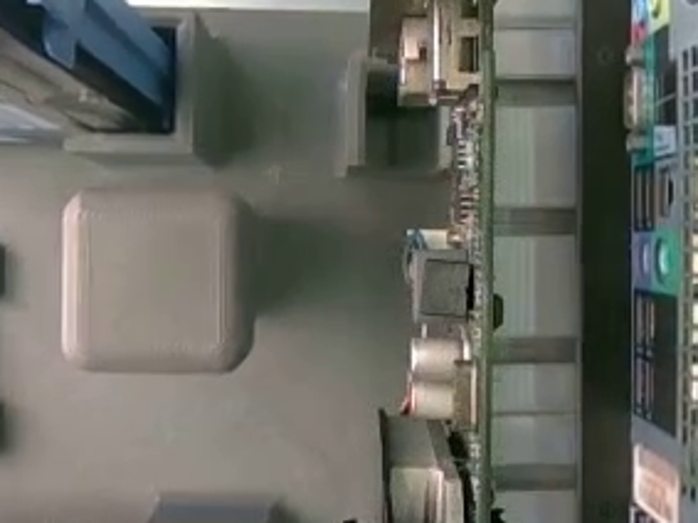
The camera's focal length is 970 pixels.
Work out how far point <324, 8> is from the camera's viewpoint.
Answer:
29.7 centimeters
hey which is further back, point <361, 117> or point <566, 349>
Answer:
Point <566, 349>
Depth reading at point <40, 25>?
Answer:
15.9 centimeters
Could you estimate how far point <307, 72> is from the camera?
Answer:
29.2 centimeters
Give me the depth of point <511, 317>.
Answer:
29.7 centimeters
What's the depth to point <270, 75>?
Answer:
29.2 centimeters
